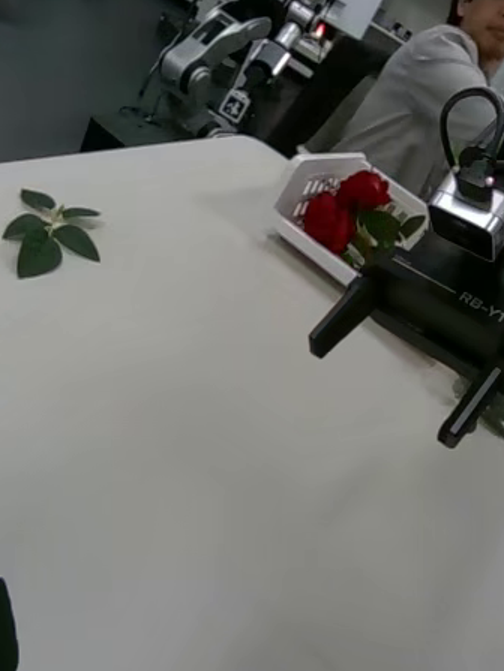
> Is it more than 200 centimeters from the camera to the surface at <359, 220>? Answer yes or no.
no
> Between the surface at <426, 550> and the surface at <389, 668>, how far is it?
approximately 12.7 centimeters
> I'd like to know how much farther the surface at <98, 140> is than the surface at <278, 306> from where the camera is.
approximately 165.1 centimeters
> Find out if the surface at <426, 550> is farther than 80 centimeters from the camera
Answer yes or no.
no
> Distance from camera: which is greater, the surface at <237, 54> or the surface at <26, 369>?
the surface at <237, 54>
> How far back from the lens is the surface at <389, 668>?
approximately 41.3 centimeters
